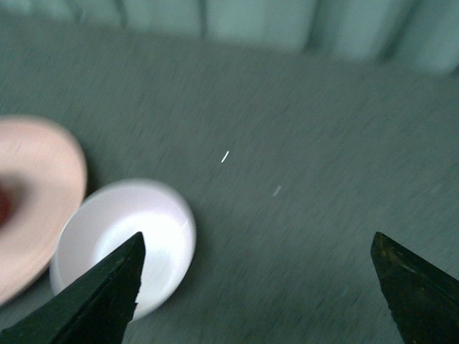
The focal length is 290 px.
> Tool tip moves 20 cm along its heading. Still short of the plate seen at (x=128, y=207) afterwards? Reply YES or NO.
NO
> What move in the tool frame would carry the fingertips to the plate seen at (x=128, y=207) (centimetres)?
Left 11.0 cm, down 10.0 cm and forward 15.3 cm
